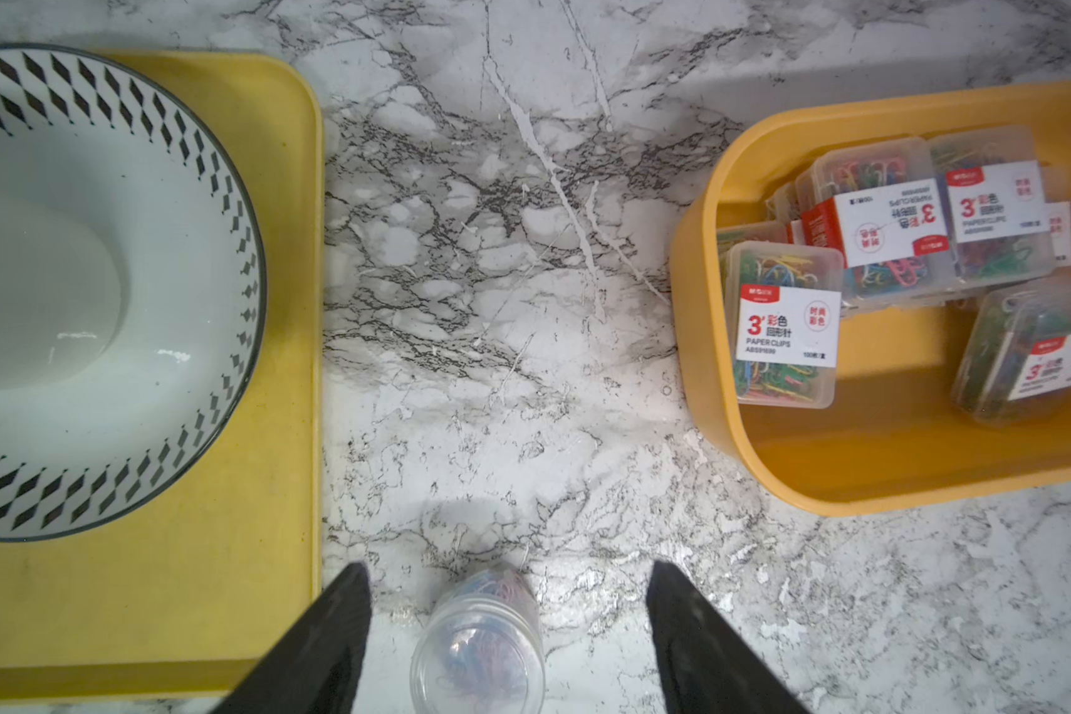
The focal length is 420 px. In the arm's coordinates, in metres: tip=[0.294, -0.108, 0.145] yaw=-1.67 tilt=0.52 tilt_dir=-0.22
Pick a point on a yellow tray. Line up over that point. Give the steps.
Yellow tray: at (148, 605)
Where the gripper would land: (485, 457)
Gap right in the image: about -0.173 m
Gap up in the image: about -0.067 m
Image right, in the arm's axes = (cos(yaw), sin(yaw)) = (cos(-1.67), sin(-1.67)) = (-0.099, -0.995)
Image up, in the arm's axes = (-sin(yaw), cos(yaw)) = (0.995, -0.099)
Move = gap right * image right + gap up * image up = -0.173 * (-0.099, -0.995) + (-0.067) * (0.995, -0.099) = (-0.050, 0.179) m
Goal = tip + move = (0.294, -0.108) + (-0.050, 0.179) = (0.244, 0.071) m
Distance to move = sqrt((-0.050)^2 + 0.179^2) = 0.186 m
Lined up already (within 0.02 m)? 0.186 >= 0.02, so no
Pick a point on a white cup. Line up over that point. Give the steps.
White cup: at (10, 313)
Where the gripper would land: (485, 457)
Gap right in the image: about -0.180 m
Gap up in the image: about 0.065 m
Image right, in the arm's axes = (cos(yaw), sin(yaw)) = (cos(-1.67), sin(-1.67)) = (-0.099, -0.995)
Image up, in the arm's axes = (-sin(yaw), cos(yaw)) = (0.995, -0.099)
Move = gap right * image right + gap up * image up = -0.180 * (-0.099, -0.995) + 0.065 * (0.995, -0.099) = (0.082, 0.173) m
Goal = tip + move = (0.294, -0.108) + (0.082, 0.173) = (0.376, 0.065) m
Distance to move = sqrt(0.082^2 + 0.173^2) = 0.191 m
Lined up already (within 0.02 m)? 0.191 >= 0.02, so no
